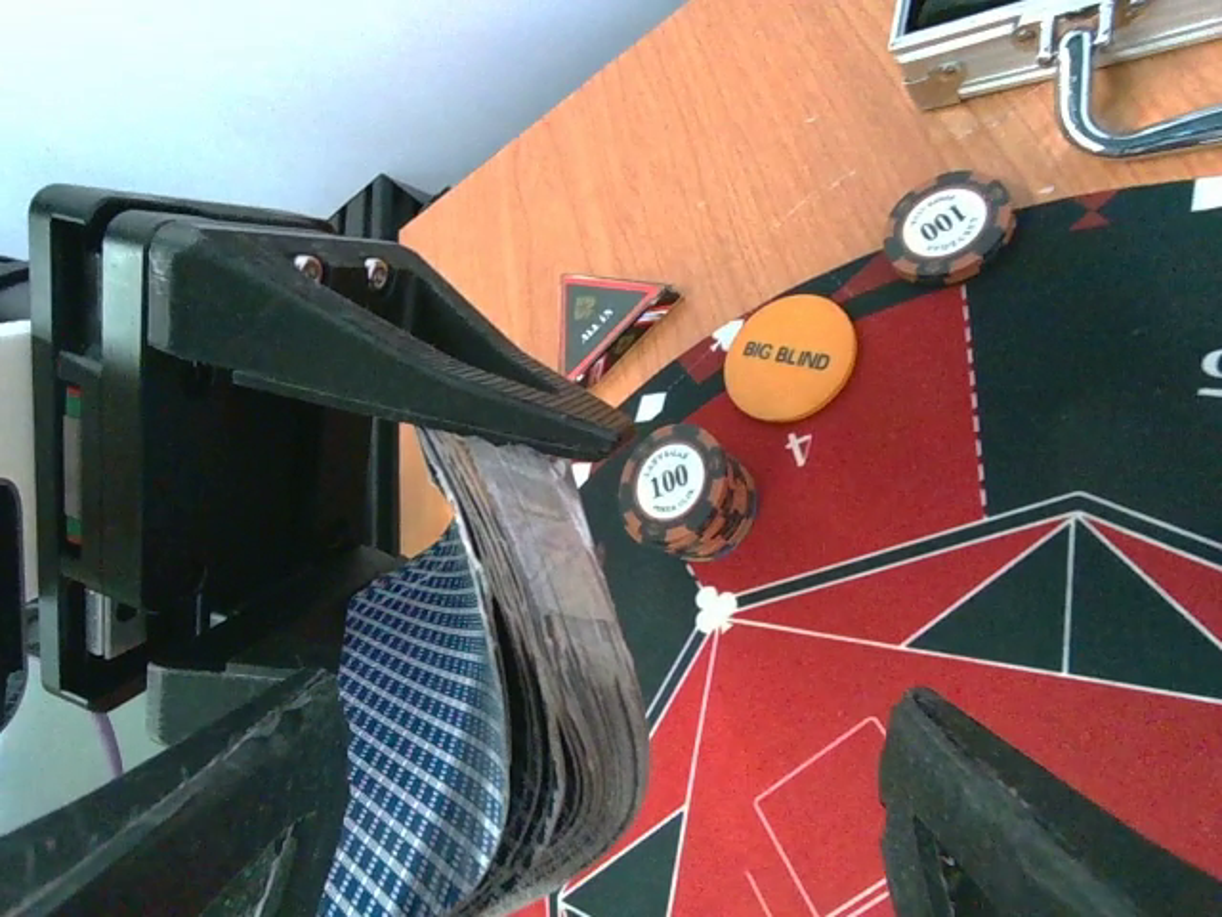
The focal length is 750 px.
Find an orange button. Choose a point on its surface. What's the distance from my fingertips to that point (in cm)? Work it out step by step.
Where the fingertips would meet: at (621, 709), depth ≈ 9.6 cm
Orange button: at (791, 358), depth ≈ 26.3 cm
Ahead = object depth − fingertip depth = 26.3 − 9.6 = 16.7 cm
Right of the fingertips ≈ 6.2 cm
Down from the fingertips ≈ -6.7 cm
Distance = √(ahead² + right² + down²) = √(16.7² + 6.2² + (-6.7)²) = 19.0 cm
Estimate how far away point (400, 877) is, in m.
0.094
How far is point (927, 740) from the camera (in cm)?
7.6
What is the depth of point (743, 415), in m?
0.272
